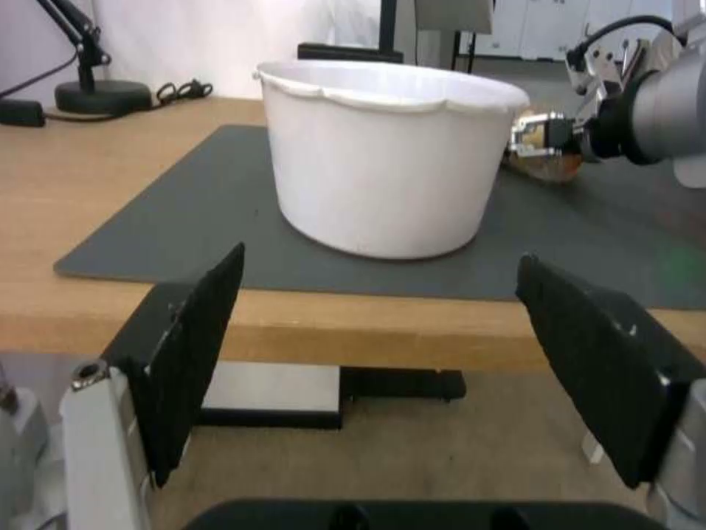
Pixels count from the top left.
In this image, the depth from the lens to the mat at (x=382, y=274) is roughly 273 mm.
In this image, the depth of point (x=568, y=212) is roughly 391 mm.
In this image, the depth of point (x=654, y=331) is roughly 79 mm.
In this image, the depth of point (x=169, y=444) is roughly 84 mm.
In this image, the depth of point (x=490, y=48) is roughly 2604 mm.
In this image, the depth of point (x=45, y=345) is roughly 229 mm.
